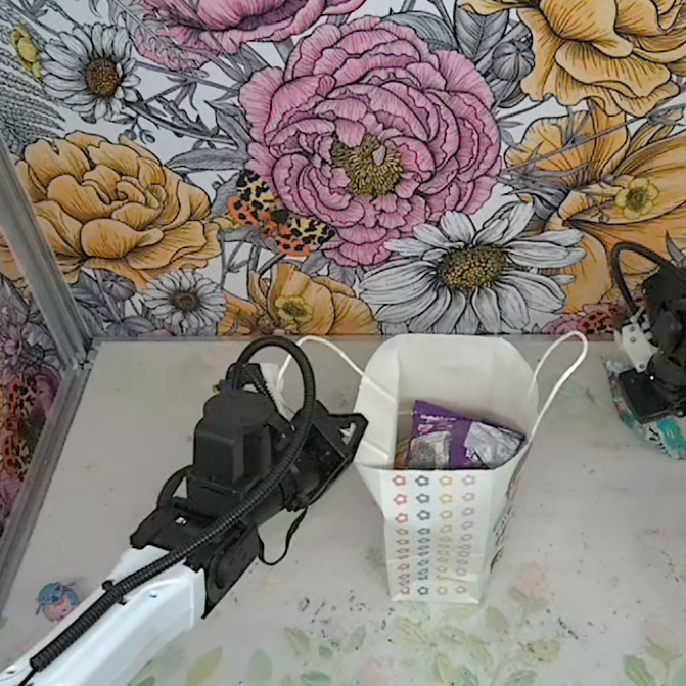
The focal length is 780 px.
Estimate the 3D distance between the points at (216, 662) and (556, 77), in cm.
81.4
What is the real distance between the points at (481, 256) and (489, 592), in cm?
49.4
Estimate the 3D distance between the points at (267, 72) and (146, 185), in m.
0.244
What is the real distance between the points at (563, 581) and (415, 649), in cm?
20.6
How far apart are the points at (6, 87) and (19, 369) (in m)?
0.380
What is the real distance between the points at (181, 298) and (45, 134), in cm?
30.0
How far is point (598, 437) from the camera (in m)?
1.127
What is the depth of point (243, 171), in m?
1.049
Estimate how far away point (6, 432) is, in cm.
107.9
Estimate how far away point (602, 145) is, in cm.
102.1
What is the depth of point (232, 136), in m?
1.005
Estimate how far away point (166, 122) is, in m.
0.989
